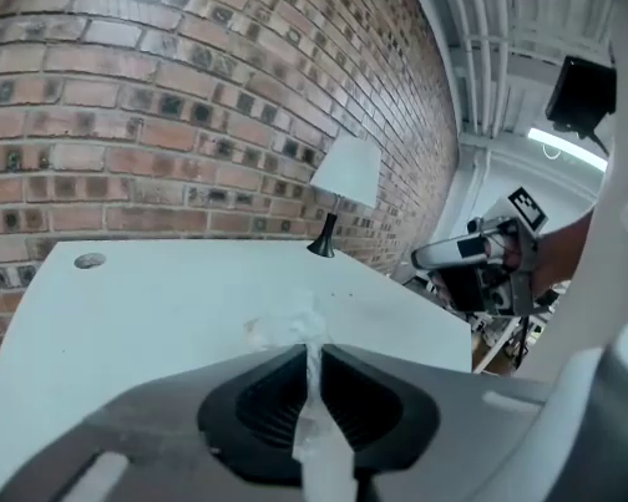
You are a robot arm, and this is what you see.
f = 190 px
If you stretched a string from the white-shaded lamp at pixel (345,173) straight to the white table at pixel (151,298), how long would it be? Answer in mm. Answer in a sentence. The 3D distance between the white-shaded lamp at pixel (345,173) and the white table at pixel (151,298) comes to 493 millimeters.
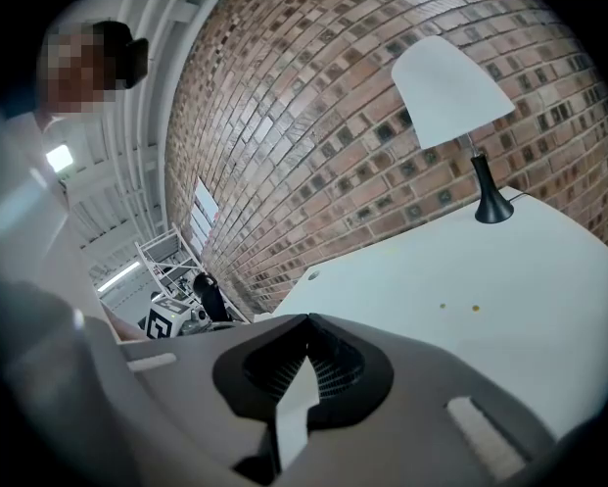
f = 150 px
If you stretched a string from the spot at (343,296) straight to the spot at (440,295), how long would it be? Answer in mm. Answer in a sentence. The 3D distance between the spot at (343,296) and the spot at (440,295) comes to 219 millimeters.
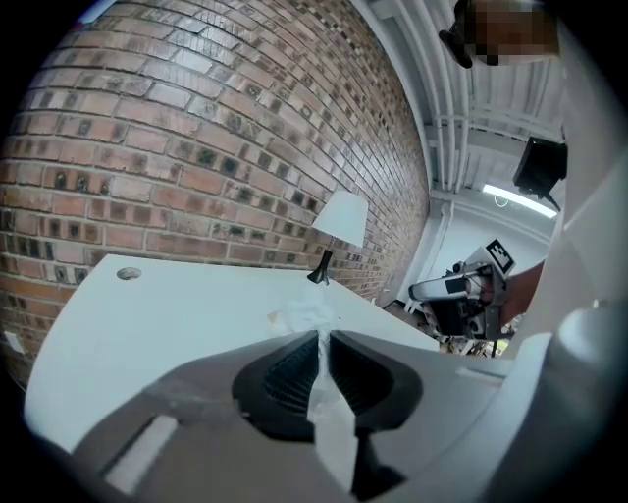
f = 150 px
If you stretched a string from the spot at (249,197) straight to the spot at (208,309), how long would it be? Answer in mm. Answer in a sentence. The 3D distance between the spot at (249,197) and the spot at (208,309) comes to 333 millimeters.
